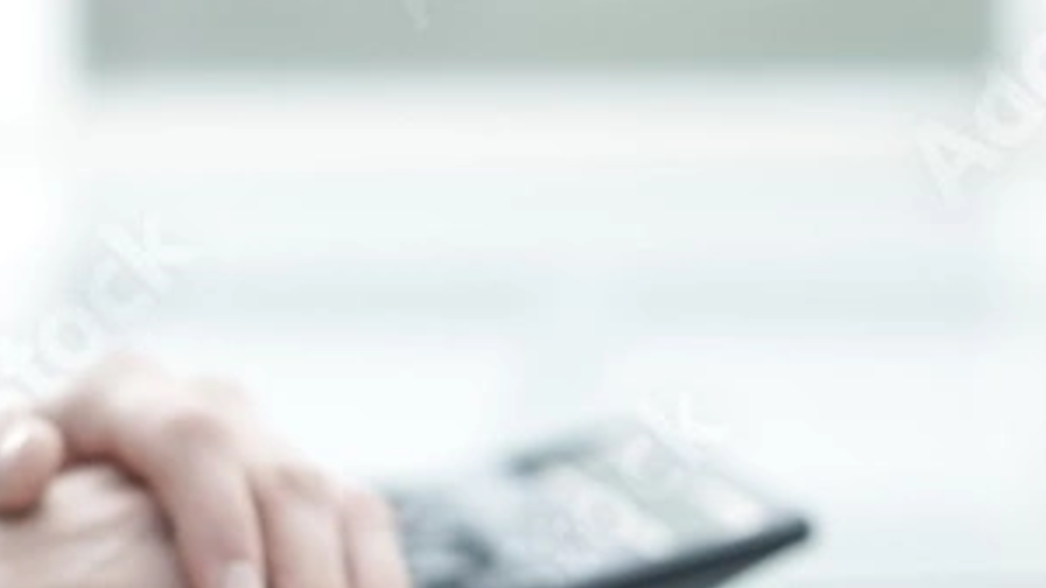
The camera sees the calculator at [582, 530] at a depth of 96.6 cm.
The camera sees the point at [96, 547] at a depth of 85.3 cm.
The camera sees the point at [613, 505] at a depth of 97.9 cm.
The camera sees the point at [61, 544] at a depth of 85.0 cm.
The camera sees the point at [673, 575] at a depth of 94.1 cm.
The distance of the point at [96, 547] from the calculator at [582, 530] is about 15.6 cm.
